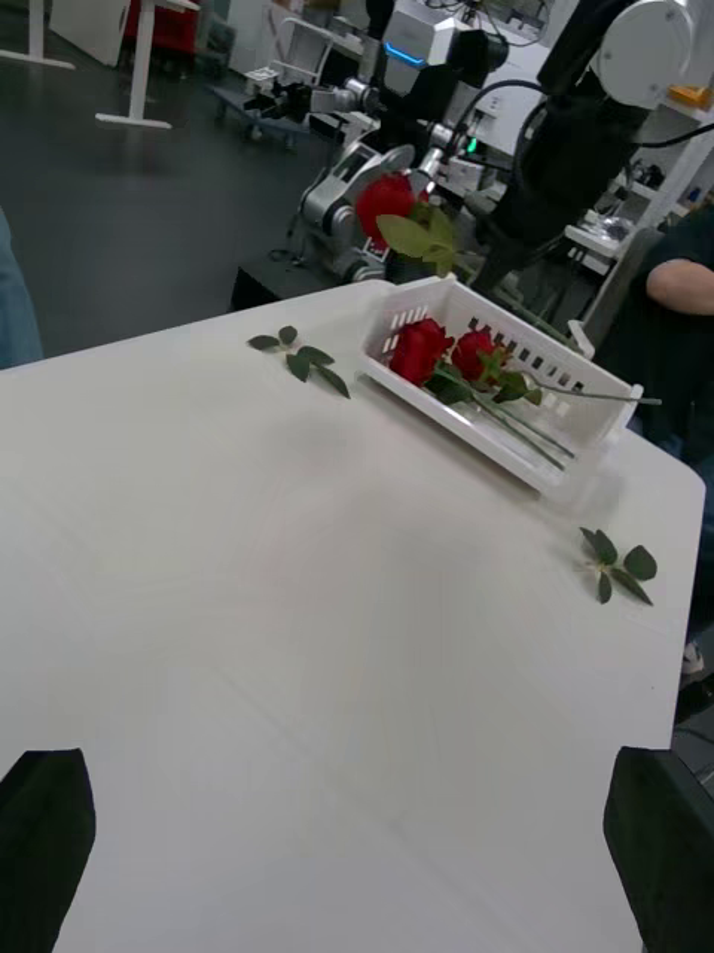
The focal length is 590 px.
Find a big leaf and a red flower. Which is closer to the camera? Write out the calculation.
Big leaf: pixel (405, 236), depth: about 64.7 cm
Red flower: pixel (417, 352), depth: about 79.5 cm
Comparison: 64.7 < 79.5
Closer: big leaf
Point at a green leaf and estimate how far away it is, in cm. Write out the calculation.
Position in the image: (640, 563)
Opposite edges: (629, 553), (654, 577)
Apparent size = sqrt((654 - 629)^2 + (577 - 553)^2) = 35 px
True size: about 4.2 cm
Depth = focal length * true size / apparent size = 590 * 4.2 / 35 = 70.8 cm
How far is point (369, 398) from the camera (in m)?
0.808
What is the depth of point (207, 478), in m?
0.577
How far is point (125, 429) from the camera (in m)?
0.588
